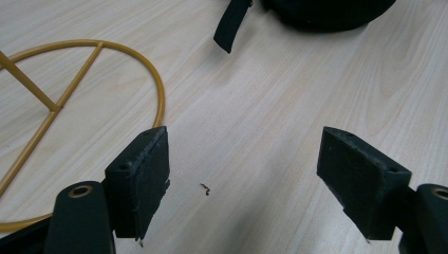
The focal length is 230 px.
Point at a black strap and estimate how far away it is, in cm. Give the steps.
Pixel: (232, 18)
Opposite edges: (221, 18), (238, 26)
Span in the image = √((238 - 221)² + (26 - 18)²) = 19 px
True span ≈ 1.6 cm
Distance = focal length × true span / span in the image = 230 × 1.6 / 19 = 19.4 cm
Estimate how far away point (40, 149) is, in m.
0.152
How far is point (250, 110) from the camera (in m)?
0.172
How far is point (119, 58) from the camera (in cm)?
20.0
